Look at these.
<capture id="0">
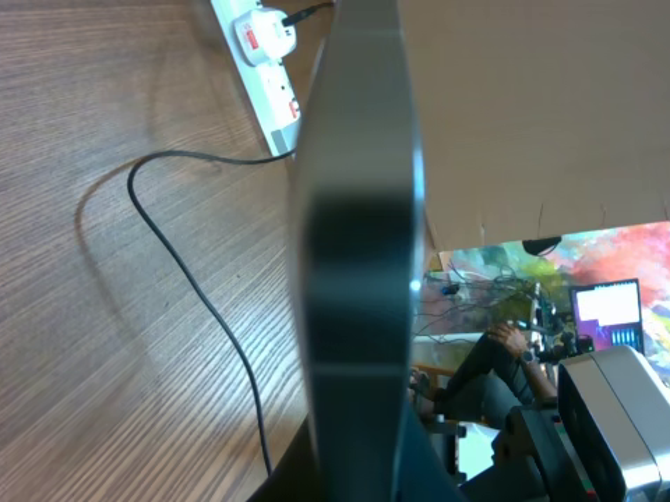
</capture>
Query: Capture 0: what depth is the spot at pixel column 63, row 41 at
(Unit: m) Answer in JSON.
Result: {"estimate_m": 0.34}
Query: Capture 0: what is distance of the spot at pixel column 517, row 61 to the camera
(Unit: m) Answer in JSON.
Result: {"estimate_m": 0.71}
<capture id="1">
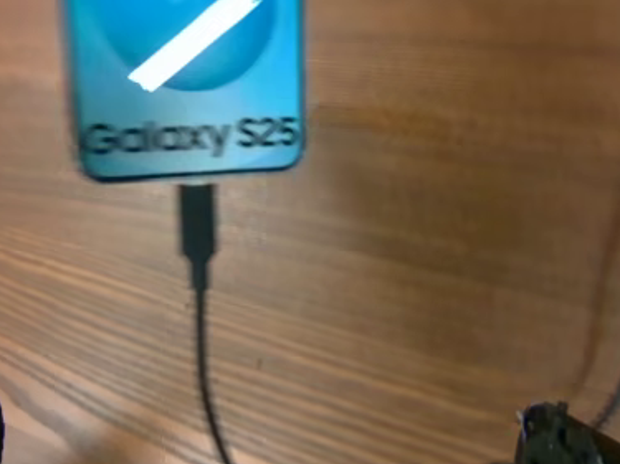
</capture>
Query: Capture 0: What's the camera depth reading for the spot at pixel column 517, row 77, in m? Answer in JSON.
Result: {"estimate_m": 0.72}
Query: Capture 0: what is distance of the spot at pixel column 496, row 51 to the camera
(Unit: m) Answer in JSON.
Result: {"estimate_m": 0.72}
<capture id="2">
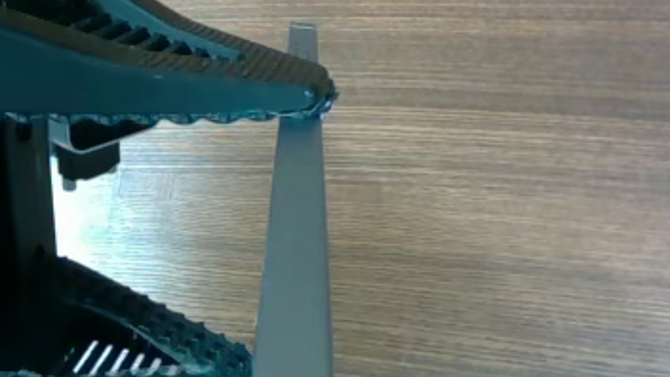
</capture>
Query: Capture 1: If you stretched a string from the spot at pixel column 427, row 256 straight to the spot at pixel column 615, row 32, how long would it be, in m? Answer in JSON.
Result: {"estimate_m": 0.16}
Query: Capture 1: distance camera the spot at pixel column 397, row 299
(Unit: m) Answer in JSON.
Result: {"estimate_m": 0.32}
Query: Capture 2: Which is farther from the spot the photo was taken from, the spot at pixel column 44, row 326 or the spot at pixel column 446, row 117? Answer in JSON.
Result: {"estimate": "spot at pixel column 446, row 117"}
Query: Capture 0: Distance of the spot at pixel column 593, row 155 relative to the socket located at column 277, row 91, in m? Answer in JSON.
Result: {"estimate_m": 0.55}
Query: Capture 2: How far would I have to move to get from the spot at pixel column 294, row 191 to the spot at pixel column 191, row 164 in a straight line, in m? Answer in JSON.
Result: {"estimate_m": 0.33}
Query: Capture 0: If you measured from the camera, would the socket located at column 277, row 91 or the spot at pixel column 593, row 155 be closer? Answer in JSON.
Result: {"estimate": "socket located at column 277, row 91"}
